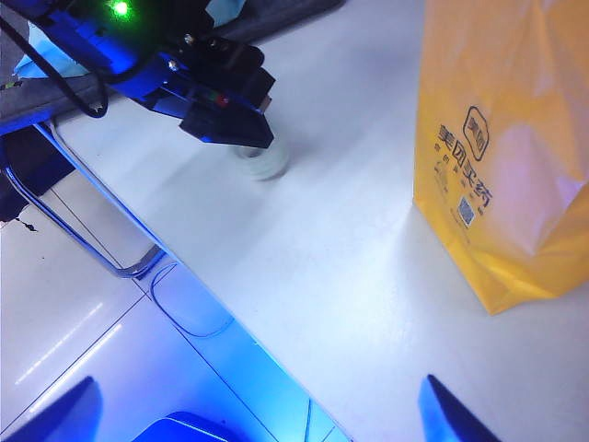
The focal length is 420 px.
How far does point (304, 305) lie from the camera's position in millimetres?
278

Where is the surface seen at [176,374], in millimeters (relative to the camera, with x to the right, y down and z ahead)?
(-309, 386, 1051)

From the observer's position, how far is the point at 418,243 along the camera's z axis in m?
0.284

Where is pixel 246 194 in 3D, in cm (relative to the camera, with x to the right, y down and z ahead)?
(-4.3, -2.0, 33.4)

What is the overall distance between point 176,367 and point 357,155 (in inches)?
36.01

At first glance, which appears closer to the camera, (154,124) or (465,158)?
(465,158)

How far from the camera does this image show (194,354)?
1066 millimetres

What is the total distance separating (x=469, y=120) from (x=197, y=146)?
252 millimetres

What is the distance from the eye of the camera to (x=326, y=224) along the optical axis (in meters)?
0.306

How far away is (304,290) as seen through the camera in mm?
284

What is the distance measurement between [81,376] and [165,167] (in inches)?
38.64

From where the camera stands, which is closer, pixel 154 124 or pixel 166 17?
pixel 166 17

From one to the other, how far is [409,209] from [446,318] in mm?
80

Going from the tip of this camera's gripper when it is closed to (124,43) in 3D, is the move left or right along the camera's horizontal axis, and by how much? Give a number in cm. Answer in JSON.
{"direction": "left", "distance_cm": 8.0}

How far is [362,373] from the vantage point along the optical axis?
0.250m

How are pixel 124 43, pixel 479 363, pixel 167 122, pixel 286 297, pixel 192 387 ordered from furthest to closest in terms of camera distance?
pixel 192 387 → pixel 167 122 → pixel 286 297 → pixel 479 363 → pixel 124 43

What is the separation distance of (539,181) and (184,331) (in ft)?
3.521

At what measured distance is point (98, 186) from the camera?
0.388 m

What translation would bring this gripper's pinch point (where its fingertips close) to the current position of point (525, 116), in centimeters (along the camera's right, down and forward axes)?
(8.6, -7.2, 4.7)

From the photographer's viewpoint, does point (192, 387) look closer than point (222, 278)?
No

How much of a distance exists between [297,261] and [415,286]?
81 mm

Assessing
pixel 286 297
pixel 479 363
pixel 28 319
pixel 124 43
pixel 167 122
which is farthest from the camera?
pixel 28 319

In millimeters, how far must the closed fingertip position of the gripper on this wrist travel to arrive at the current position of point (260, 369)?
972

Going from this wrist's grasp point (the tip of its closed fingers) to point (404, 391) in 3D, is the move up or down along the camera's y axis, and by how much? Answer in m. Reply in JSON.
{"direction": "down", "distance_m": 0.061}

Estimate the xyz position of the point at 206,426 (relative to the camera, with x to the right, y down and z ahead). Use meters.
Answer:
(-0.215, 0.478, 0.972)

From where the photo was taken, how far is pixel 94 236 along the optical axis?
4.362ft

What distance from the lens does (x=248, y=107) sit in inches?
10.80
